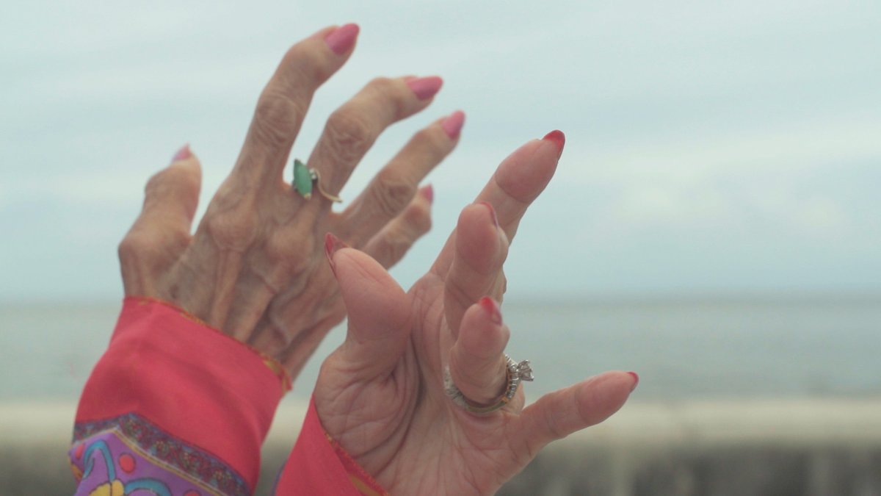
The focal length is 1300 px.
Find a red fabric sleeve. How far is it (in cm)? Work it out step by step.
Pixel: (183, 393)
Edges: (104, 354), (264, 435)
Apparent size = √((264 - 104)² + (435 - 354)²) = 179 px
Physical size ≈ 7.8 cm
Distance = focal length × physical size / apparent size = 1300 × 7.8 / 179 = 56.6 cm
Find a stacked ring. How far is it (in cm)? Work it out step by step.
Pixel: (502, 400)
Edges: (451, 399), (531, 374)
Apparent size = √((531 - 451)² + (399 - 374)²) = 84 px
Physical size ≈ 3.0 cm
Distance = focal length × physical size / apparent size = 1300 × 3.0 / 84 = 46.4 cm
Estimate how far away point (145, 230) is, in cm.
63.2
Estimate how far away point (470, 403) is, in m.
0.462
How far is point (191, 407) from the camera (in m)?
0.553
